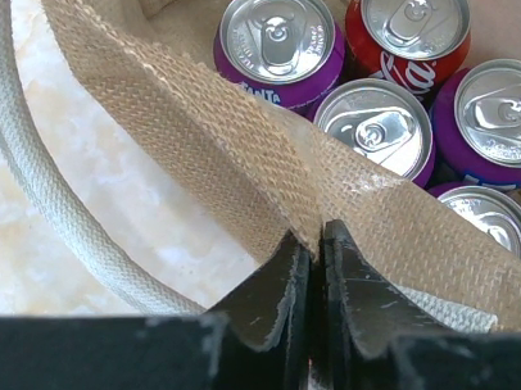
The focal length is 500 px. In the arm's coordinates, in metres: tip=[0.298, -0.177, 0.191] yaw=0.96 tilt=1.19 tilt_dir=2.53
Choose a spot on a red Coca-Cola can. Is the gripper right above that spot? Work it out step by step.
Red Coca-Cola can: pixel (408, 17)
Where the gripper would land: (320, 233)
Error right in the picture ≈ 0.042 m
Error up in the picture ≈ 0.116 m
Picture right, in the arm's axes = (cos(yaw), sin(yaw)) = (cos(0.96), sin(0.96)) = (0.574, 0.819)
Picture up, in the arm's axes = (-sin(yaw), cos(yaw)) = (-0.819, 0.574)
Move = error right · picture right + error up · picture up = 0.042 · (0.574, 0.819) + 0.116 · (-0.819, 0.574) = (-0.071, 0.101) m
Target = tip + move = (0.298, -0.177) + (-0.071, 0.101) = (0.227, -0.076) m
Distance to move = √((-0.071)² + 0.101²) = 0.123 m
Lined up (within 0.02 m)? 0.123 ≥ 0.02, so no
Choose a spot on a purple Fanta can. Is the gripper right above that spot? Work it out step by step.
Purple Fanta can: pixel (497, 113)
Where the gripper would land: (320, 233)
Error right in the picture ≈ 0.082 m
Error up in the picture ≈ 0.068 m
Picture right, in the arm's axes = (cos(yaw), sin(yaw)) = (cos(0.96), sin(0.96)) = (0.574, 0.819)
Picture up, in the arm's axes = (-sin(yaw), cos(yaw)) = (-0.819, 0.574)
Move = error right · picture right + error up · picture up = 0.082 · (0.574, 0.819) + 0.068 · (-0.819, 0.574) = (-0.009, 0.106) m
Target = tip + move = (0.298, -0.177) + (-0.009, 0.106) = (0.289, -0.071) m
Distance to move = √((-0.009)² + 0.106²) = 0.106 m
Lined up (within 0.02 m)? 0.106 ≥ 0.02, so no
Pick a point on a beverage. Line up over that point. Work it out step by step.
Beverage: pixel (371, 116)
Where the gripper would land: (320, 233)
Error right in the picture ≈ 0.023 m
Error up in the picture ≈ 0.065 m
Picture right, in the arm's axes = (cos(yaw), sin(yaw)) = (cos(0.96), sin(0.96)) = (0.574, 0.819)
Picture up, in the arm's axes = (-sin(yaw), cos(yaw)) = (-0.819, 0.574)
Move = error right · picture right + error up · picture up = 0.023 · (0.574, 0.819) + 0.065 · (-0.819, 0.574) = (-0.040, 0.056) m
Target = tip + move = (0.298, -0.177) + (-0.040, 0.056) = (0.258, -0.121) m
Distance to move = √((-0.040)² + 0.056²) = 0.069 m
Lined up before moving (within 0.02 m)? 0.069 ≥ 0.02, so no
